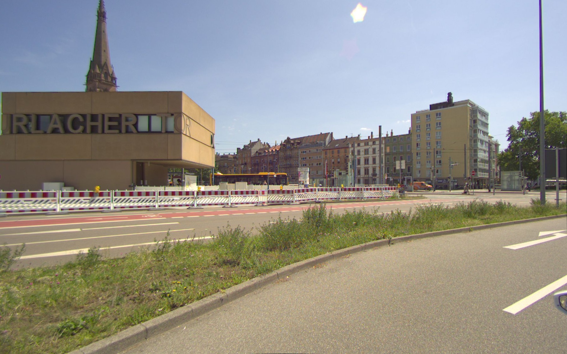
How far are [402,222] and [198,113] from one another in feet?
67.0

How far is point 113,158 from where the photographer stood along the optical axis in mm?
20496

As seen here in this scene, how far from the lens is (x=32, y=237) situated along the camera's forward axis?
7.64 metres

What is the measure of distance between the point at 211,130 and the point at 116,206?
1512cm

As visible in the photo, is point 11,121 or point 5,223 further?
point 11,121

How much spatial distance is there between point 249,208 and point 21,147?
1782cm

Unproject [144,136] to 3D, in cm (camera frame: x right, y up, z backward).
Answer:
(-989, 289, -2042)

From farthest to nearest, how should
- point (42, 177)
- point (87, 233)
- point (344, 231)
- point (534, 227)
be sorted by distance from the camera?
1. point (42, 177)
2. point (534, 227)
3. point (87, 233)
4. point (344, 231)

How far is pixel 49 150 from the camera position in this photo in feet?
67.0

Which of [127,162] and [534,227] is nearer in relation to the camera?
[534,227]

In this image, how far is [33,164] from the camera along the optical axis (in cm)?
2046

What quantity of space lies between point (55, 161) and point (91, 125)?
3482mm

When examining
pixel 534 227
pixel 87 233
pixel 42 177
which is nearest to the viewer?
pixel 87 233

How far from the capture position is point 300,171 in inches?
1103

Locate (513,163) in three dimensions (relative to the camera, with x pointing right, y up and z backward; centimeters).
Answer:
(6028, 398, -7695)

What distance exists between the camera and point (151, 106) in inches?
806

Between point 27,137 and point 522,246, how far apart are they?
27678 millimetres

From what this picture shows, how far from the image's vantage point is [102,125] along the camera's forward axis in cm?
2045

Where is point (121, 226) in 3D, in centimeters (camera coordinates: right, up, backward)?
(-533, -148, -942)

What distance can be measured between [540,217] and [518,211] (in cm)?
158

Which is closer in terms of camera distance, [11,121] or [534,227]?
[534,227]

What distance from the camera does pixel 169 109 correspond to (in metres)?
20.4

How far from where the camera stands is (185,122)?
71.1 ft
